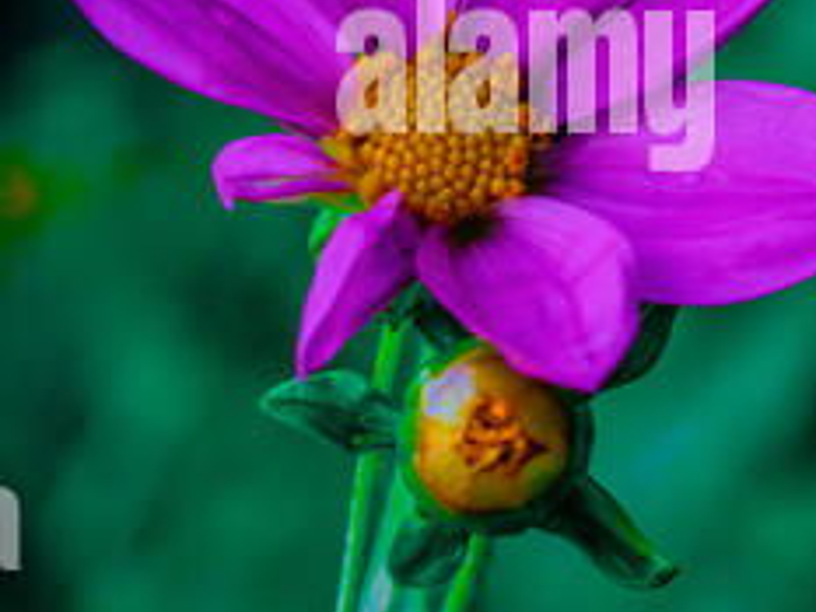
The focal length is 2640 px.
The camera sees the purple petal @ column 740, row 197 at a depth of 0.273 metres.
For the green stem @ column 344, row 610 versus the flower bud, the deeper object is the green stem.
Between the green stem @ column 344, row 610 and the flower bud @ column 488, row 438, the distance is 0.055 metres.
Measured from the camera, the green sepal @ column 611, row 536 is 0.276 metres away.
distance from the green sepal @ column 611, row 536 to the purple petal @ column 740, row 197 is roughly 0.038 metres
